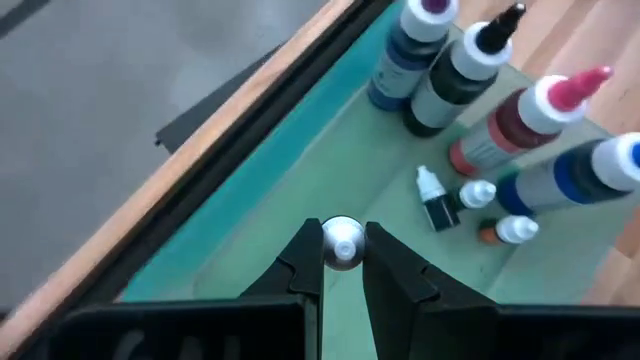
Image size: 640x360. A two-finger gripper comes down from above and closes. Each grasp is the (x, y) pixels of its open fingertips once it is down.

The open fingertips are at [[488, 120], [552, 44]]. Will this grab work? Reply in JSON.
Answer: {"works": false, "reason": "slips"}

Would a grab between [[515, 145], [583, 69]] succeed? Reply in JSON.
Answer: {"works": true}

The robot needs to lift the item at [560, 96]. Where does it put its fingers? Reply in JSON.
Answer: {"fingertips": [[536, 61], [570, 150]]}

